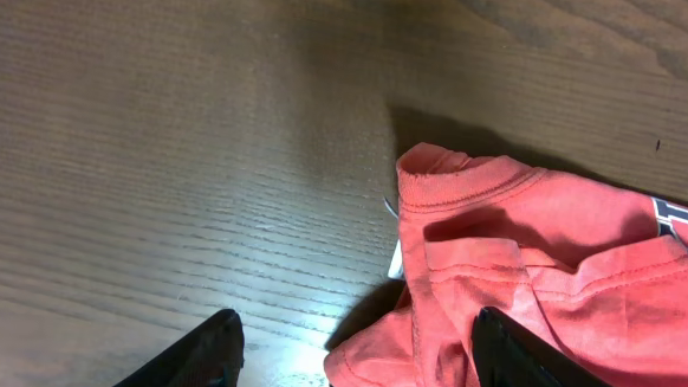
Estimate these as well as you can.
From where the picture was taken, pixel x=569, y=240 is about 191 mm away.
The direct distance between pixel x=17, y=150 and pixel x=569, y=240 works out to 278 mm.
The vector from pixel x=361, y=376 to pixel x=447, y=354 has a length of 45 mm.
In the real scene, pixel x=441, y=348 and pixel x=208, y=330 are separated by 128 mm, point to point.
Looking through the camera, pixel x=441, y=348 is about 176 mm away.
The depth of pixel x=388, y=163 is 198 mm.
